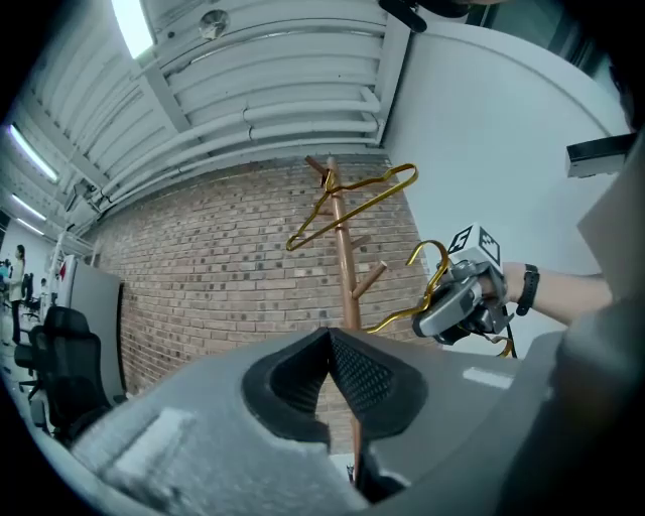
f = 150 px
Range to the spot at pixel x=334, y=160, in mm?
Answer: It's about 416 mm away.
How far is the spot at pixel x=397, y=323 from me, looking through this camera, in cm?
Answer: The spot at pixel x=397, y=323 sits about 73.8 cm away.
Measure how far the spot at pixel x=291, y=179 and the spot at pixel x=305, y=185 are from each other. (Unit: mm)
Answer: Approximately 131 mm.
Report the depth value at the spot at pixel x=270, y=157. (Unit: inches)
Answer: The camera is 45.5 in from the spot at pixel x=270, y=157.
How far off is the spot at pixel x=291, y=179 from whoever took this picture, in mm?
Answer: It's about 1061 mm away.
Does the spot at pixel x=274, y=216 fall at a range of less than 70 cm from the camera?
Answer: nope
